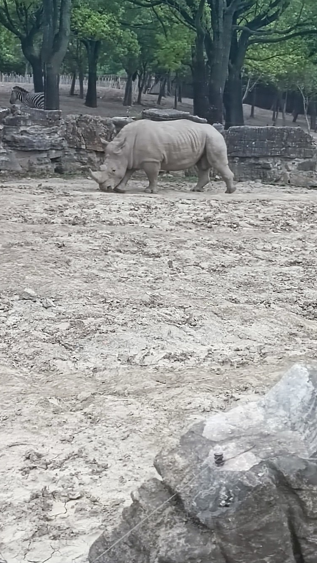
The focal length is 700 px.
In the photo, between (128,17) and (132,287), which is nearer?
(132,287)

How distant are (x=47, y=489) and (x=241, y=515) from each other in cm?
159

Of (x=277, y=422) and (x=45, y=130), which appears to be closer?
(x=277, y=422)

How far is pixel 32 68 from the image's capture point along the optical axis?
1154 inches

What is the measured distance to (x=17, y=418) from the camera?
4521 mm

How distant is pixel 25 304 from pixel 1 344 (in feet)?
2.51

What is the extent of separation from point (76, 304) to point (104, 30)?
70.1 feet

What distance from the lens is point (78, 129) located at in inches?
558

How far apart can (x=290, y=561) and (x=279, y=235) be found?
272 inches

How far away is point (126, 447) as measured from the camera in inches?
165

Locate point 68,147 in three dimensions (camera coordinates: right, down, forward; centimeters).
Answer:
(-184, -275, 1418)

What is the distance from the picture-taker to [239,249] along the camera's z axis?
8.36 meters

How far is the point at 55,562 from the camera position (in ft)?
10.3

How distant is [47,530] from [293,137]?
40.0 feet

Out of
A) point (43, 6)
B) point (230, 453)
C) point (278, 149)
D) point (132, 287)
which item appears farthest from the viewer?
point (43, 6)

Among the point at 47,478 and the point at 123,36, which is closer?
the point at 47,478

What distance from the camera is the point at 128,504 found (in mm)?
3586

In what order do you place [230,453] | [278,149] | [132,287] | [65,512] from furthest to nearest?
[278,149]
[132,287]
[65,512]
[230,453]

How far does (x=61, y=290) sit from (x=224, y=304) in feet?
5.17

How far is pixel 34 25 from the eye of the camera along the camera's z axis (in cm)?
2942

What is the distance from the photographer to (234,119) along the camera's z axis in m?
25.8

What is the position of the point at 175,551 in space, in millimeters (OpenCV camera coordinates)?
(58, 930, 2455)

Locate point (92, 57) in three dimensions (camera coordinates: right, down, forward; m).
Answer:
(-2.85, -9.72, 29.83)
